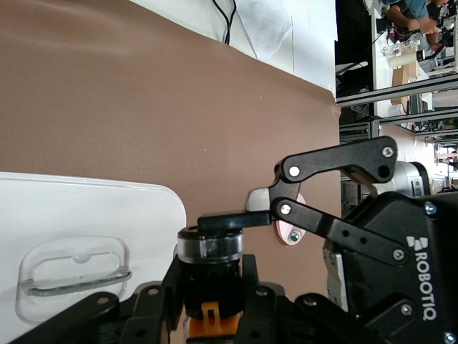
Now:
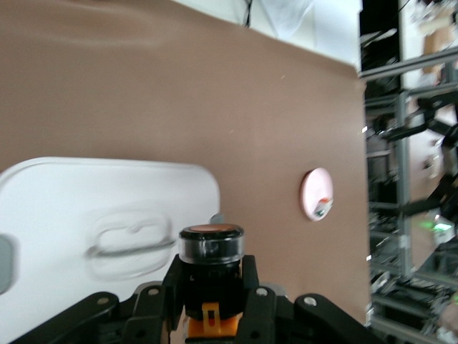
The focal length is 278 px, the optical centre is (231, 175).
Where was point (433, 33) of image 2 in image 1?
[401, 67]
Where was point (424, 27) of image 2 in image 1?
[393, 61]
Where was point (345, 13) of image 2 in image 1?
[322, 41]
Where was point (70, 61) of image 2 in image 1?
[23, 63]
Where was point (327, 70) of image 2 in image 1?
[304, 94]
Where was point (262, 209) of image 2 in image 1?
hidden
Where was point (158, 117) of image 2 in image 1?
[125, 130]
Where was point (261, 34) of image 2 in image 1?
[240, 52]
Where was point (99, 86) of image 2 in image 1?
[57, 92]
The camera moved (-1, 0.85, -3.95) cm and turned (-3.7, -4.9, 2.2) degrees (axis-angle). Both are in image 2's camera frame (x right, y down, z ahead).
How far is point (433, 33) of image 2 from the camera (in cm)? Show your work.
In image 1: (401, 67)
Lens distortion: small
Corrected for the turn = (401, 67) rotated by (3.7, 4.9, -2.2) degrees = (436, 31)
Disparity in x = 436 − 433 = 3 px, too small to triangulate
Depth by eye ≈ 184.4 cm
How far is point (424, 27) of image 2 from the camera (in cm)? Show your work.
In image 1: (393, 61)
Lens distortion: small
Corrected for the turn = (393, 61) rotated by (3.7, 4.9, -2.2) degrees = (427, 25)
Disparity in x = 427 − 424 = 3 px, too small to triangulate
Depth by eye ≈ 182.4 cm
